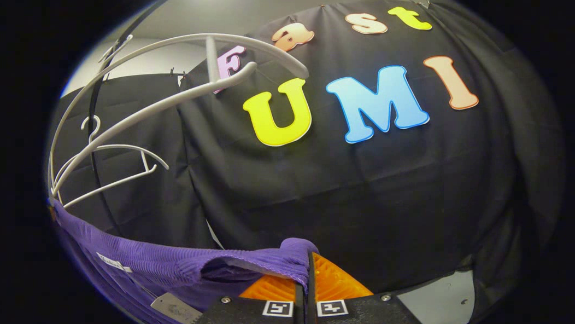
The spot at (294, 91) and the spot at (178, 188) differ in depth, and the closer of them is the spot at (294, 91).
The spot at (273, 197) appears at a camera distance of 29 inches.
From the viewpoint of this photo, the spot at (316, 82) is 26 inches away.
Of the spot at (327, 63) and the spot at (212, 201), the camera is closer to the spot at (327, 63).
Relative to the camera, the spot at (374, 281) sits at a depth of 24 inches.
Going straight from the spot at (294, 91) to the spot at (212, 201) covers 30 inches.
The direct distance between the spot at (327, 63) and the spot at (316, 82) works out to 5 inches.
